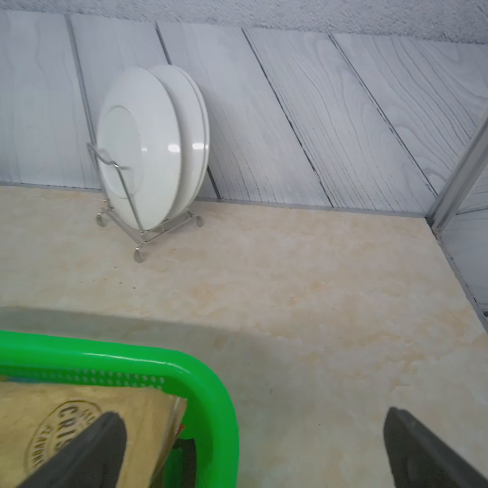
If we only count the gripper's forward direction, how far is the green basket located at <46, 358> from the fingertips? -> 10.1 cm
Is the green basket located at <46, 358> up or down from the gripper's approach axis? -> down
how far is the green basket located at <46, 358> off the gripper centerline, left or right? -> 17.2 cm to the left
